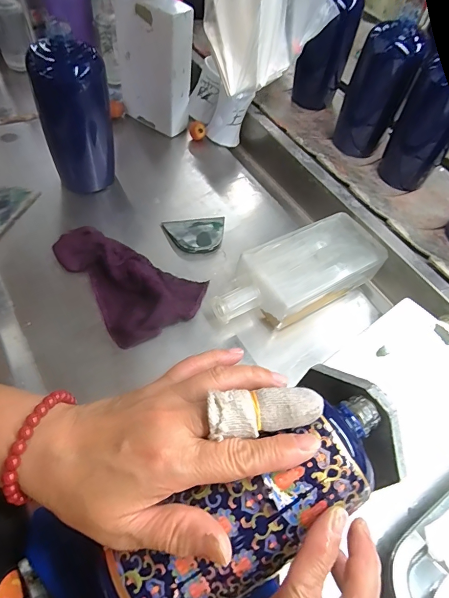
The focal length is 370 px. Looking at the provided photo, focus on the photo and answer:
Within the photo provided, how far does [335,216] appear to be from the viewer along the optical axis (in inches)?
19.11

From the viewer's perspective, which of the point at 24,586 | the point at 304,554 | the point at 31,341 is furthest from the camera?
the point at 31,341

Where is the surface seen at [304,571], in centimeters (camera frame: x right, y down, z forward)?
(4.0, 13.5, 18.4)

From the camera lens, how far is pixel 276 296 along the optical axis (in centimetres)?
41.0

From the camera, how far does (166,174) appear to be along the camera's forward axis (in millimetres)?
563

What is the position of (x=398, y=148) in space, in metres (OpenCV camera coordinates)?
(0.256, -0.221, 0.548)

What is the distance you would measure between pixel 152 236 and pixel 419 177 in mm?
403

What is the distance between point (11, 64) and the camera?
65.8cm

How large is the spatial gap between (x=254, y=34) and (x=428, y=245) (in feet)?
1.094

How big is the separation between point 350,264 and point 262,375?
0.252 meters

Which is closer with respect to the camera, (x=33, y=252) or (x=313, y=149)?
(x=33, y=252)

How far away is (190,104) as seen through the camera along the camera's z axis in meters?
0.627

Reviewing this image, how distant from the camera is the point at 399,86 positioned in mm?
522

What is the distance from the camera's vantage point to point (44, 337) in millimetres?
388

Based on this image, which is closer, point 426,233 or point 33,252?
point 33,252

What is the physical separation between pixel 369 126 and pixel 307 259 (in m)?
0.292

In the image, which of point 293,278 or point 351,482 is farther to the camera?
point 293,278

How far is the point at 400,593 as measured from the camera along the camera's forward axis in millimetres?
283

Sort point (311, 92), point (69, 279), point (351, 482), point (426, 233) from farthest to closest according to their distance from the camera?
point (311, 92) > point (426, 233) > point (69, 279) > point (351, 482)

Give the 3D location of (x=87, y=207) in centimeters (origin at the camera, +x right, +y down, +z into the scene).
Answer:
(-18.5, -12.3, 50.4)

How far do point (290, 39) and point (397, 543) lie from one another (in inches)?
21.49

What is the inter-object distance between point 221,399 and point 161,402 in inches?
1.45

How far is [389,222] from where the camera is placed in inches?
20.36
